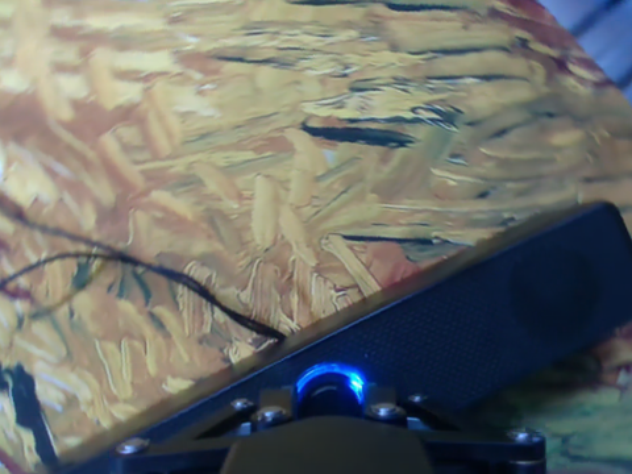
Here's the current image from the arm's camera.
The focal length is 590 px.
Camera distance of point <48, 183>?
[A] 169 mm
[B] 323 mm
[B] 323 mm
What's the camera's distance to the knob at <329, 386>?
[A] 100 mm
[B] 364 mm
[C] 236 mm
[D] 153 mm
[C] 236 mm
Find the depth of point <61, 115>.
[A] 506 mm
[B] 207 mm
[C] 324 mm
[C] 324 mm
